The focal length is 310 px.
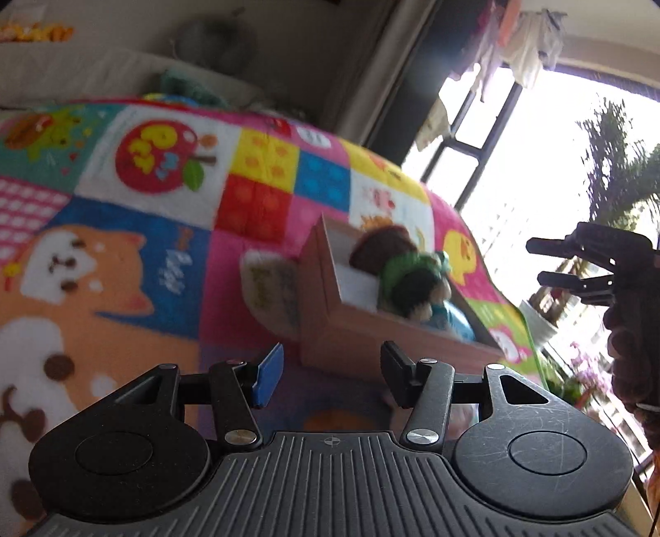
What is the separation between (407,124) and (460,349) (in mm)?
1016

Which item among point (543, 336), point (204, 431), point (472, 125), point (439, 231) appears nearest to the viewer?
point (204, 431)

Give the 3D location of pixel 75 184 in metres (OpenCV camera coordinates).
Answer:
(-0.325, -0.112, 0.277)

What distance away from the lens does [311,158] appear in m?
0.483

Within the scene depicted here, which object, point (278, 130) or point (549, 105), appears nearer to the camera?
point (278, 130)

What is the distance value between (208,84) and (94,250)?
2.987 feet

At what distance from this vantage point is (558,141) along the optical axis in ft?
5.972

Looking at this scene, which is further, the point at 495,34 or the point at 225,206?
the point at 495,34

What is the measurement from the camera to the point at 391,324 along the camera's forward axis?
232 millimetres

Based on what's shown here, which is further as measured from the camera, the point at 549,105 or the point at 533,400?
the point at 549,105

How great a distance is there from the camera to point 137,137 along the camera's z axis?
1.105 ft

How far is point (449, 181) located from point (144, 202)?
121.12 inches

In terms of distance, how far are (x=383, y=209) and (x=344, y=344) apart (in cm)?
35.2

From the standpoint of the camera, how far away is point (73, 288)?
0.178 meters

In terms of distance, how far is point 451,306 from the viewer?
312 millimetres

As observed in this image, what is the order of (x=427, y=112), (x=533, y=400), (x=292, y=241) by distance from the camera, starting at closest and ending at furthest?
1. (x=533, y=400)
2. (x=292, y=241)
3. (x=427, y=112)

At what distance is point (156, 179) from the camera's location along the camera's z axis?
341 millimetres

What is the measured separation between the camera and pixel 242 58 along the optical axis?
94.2 centimetres

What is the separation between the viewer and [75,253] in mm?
207

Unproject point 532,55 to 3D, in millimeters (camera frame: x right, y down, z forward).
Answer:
(1391, -1500, 1381)

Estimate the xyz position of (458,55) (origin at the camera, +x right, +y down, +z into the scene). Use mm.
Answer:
(495, -847, 909)

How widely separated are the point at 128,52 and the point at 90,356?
3.790 ft

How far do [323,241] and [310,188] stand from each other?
7.18 inches
